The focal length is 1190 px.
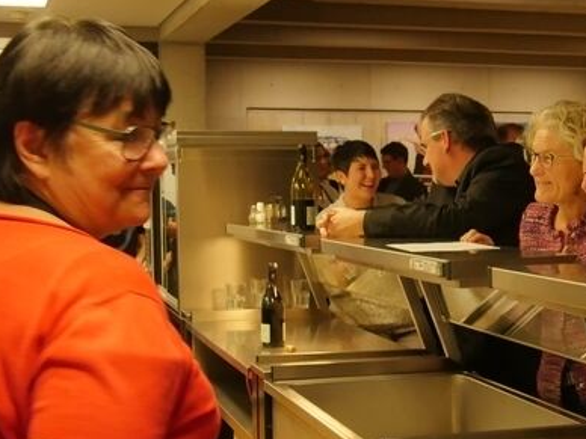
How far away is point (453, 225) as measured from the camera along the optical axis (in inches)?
131

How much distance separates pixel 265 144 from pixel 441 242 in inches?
101

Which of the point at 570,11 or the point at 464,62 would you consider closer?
the point at 570,11

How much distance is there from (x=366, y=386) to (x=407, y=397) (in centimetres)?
13

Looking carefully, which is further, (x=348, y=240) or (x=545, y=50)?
(x=545, y=50)

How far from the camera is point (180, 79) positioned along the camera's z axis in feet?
28.5

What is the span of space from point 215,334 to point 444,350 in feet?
4.79

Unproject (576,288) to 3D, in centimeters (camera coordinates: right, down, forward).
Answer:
(42, 10, 171)

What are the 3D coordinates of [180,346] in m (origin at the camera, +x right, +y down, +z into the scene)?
(-0.11, 0.13, 1.24)

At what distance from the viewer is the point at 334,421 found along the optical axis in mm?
2648

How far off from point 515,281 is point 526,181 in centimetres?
150

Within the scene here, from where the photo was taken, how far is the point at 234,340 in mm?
4463

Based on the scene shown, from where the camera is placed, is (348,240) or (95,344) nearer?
(95,344)

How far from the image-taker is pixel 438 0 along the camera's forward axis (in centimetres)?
901

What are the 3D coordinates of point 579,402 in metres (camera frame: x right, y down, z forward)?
(0.68, 0.44, 2.76)

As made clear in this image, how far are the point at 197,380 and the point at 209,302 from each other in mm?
4283

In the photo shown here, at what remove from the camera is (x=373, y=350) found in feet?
11.6

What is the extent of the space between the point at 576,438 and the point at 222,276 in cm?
339

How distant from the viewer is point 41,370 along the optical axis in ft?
3.90

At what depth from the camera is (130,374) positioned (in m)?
1.17

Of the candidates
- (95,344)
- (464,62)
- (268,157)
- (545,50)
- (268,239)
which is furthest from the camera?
(464,62)

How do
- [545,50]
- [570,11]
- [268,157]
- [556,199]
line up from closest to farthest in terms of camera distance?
1. [556,199]
2. [268,157]
3. [570,11]
4. [545,50]

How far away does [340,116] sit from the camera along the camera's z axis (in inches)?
562
